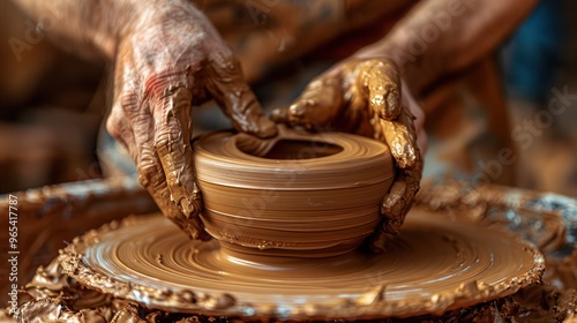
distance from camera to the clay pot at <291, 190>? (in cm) I'd estimate 68.9cm.
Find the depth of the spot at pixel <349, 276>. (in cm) Its depth is about 70.4cm.
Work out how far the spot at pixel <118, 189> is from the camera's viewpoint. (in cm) Close to 95.1cm.
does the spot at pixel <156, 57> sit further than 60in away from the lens no
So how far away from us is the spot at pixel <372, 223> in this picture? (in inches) Roughly 28.4in from the viewpoint.
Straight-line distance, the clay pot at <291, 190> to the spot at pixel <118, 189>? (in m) About 0.302m.
